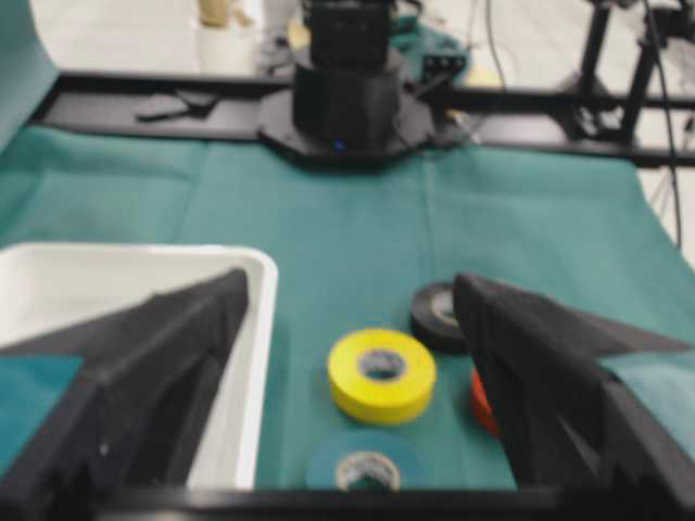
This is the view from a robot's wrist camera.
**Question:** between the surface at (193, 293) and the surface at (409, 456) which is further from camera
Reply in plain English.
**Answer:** Probably the surface at (409, 456).

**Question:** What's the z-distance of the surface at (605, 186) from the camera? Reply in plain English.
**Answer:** Estimated at 75.1cm.

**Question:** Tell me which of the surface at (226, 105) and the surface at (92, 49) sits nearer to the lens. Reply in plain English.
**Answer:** Closer: the surface at (226, 105)

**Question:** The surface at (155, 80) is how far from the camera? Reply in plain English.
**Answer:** 93.4cm.

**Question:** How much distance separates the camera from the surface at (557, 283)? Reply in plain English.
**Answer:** Approximately 60.5cm.

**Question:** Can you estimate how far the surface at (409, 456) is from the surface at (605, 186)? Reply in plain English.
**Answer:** Just about 45.8cm.

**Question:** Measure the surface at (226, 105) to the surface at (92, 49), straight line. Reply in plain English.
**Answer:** Somewhere around 260.1cm.

